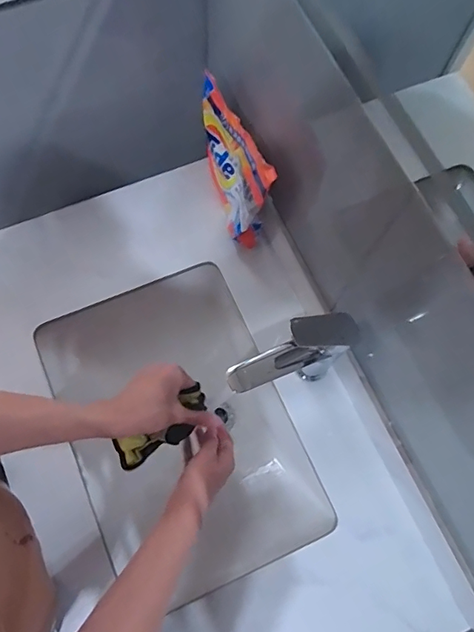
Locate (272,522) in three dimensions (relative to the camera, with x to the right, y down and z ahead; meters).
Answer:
(0.050, 0.294, 0.620)

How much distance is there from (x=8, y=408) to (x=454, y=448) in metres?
0.641

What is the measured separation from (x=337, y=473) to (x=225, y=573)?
0.203 metres

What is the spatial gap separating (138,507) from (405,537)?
38.4 centimetres

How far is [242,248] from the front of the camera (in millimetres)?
726

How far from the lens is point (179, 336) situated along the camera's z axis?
0.729 m

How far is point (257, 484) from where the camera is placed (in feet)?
2.179

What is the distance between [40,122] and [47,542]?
595 mm

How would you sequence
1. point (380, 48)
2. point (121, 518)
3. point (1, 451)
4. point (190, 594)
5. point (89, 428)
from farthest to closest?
point (380, 48) > point (121, 518) > point (190, 594) > point (89, 428) > point (1, 451)

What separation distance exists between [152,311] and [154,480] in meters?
0.265

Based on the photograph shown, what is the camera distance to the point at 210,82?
1.985ft

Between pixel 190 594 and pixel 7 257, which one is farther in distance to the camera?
pixel 7 257

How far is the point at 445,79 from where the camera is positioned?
2.904 feet

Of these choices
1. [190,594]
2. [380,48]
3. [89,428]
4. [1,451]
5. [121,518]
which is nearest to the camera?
[1,451]

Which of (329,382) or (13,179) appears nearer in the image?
(329,382)

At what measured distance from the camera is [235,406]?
769 mm

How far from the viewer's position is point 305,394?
0.662 metres

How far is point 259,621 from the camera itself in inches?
21.55

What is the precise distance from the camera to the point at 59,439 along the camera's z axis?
1.555 feet

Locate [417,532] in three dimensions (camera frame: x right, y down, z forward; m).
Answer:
(0.245, 0.295, 0.595)

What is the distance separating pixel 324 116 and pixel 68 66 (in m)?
0.420

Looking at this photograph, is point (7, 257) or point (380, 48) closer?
point (7, 257)

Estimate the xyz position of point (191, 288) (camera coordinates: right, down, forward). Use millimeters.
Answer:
(-73, -42, 717)
